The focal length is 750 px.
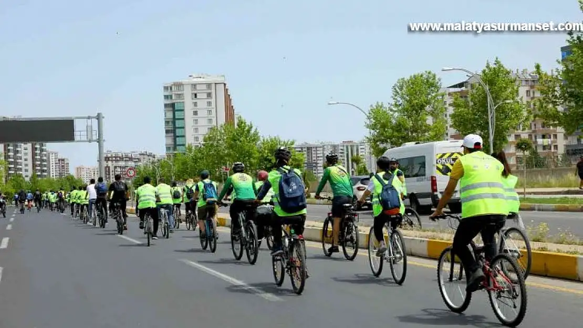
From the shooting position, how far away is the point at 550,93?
1474 inches

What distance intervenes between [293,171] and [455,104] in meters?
54.5

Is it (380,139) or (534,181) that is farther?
(380,139)

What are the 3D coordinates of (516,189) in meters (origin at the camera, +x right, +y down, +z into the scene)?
(14.20, 1.59, 47.38)

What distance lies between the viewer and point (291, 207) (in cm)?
961

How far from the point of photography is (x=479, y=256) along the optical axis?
725 centimetres

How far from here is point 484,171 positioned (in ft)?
23.6

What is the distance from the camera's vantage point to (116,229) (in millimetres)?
27344

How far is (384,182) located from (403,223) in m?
7.14

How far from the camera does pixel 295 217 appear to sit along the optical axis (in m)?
9.68

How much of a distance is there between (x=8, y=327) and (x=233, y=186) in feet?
22.6

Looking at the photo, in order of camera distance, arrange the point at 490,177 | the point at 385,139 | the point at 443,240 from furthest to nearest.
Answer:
the point at 385,139 → the point at 443,240 → the point at 490,177

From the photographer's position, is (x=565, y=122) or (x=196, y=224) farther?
(x=565, y=122)

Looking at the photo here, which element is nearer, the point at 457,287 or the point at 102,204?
the point at 457,287

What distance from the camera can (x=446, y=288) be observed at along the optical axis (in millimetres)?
7961

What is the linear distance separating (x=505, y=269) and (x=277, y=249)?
3808 millimetres

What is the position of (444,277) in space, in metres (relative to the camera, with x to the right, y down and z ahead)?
(1.62, 1.21, 7.99)

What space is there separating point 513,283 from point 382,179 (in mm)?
4344

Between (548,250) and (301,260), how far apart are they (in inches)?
168

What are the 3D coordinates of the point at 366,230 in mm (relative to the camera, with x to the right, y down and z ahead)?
(1753, 1552, 17469)

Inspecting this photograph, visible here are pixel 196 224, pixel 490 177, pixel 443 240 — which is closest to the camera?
pixel 490 177

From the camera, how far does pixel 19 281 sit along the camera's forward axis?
12.0 metres

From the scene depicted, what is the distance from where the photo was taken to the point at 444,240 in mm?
13359
